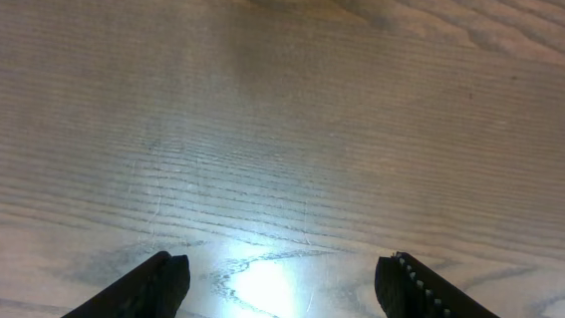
distance camera to the spot at pixel 74,198 - 242 mm
distant one of the spot at pixel 556,202, the spot at pixel 351,22 - The spot at pixel 556,202
the spot at pixel 384,177 vs the spot at pixel 74,69 farther - The spot at pixel 384,177
depth of the spot at pixel 383,241 - 277 mm
the spot at pixel 252,170 depth value - 252 mm
point-to-point distance the spot at pixel 252,170–the spot at pixel 556,202 - 275 mm
